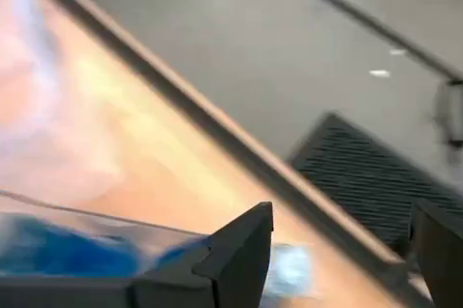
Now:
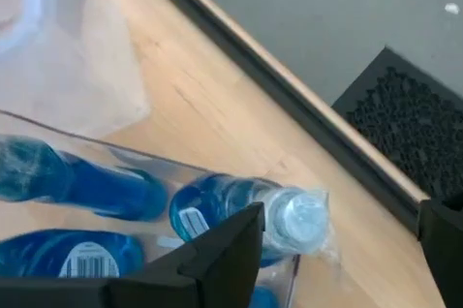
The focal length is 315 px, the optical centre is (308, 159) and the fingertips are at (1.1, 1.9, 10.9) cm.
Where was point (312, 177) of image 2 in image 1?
[282, 232]
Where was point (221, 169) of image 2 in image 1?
[195, 229]
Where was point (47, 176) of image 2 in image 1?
[42, 248]
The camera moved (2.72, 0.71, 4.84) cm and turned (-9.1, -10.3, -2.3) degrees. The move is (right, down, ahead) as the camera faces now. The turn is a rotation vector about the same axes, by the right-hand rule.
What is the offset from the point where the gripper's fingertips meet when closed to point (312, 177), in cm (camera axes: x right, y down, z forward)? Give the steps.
In image 1: (282, 232)
Lens distortion: small
Without the rotation = (282, 232) rotated by (9.1, 10.3, 2.3) degrees = (337, 181)
Disparity in x = 337 - 312 = 25 px
Pixels from centre = 337 - 308 = 29 px
Depth = (focal length * move right - pixels from centre * move ahead) / disparity = (315 * 2.72 - 29 * 4.84) / 25 = (856.8 - 140.36) / 25 = 716.44 / 25 = 28.7 cm
Right of the camera = (x - centre x) * depth / focal length = (312 - 308) * 28.7 / 315 = 0.4 cm
Down from the camera = (y - centre y) * depth / focal length = (177 - 159) * 28.7 / 315 = 1.6 cm
Offset = (right, down, depth) - fingertips = (0.4, 1.6, 28.7) - (1.1, 1.9, 10.9) = (-0.7, -0.3, 17.8) cm
Between the fingers? no
